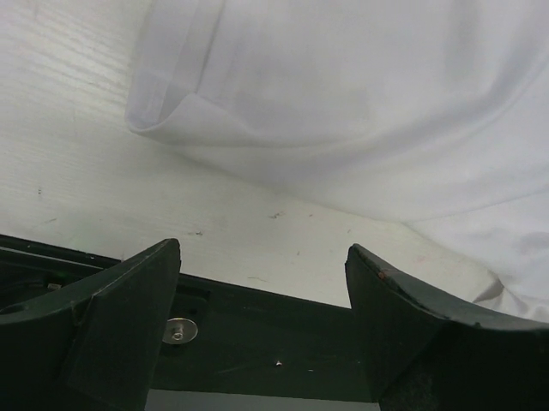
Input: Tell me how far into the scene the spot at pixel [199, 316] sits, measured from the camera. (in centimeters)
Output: 25.5 centimeters, roughly.
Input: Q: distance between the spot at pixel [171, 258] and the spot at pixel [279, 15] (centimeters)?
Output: ~12.4 centimeters
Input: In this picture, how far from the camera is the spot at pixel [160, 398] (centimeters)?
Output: Roughly 30.2 centimeters from the viewpoint.
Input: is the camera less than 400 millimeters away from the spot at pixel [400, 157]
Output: yes
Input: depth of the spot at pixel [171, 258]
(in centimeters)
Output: 13.7 centimeters or so.
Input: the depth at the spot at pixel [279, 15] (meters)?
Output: Roughly 0.161 meters from the viewpoint.
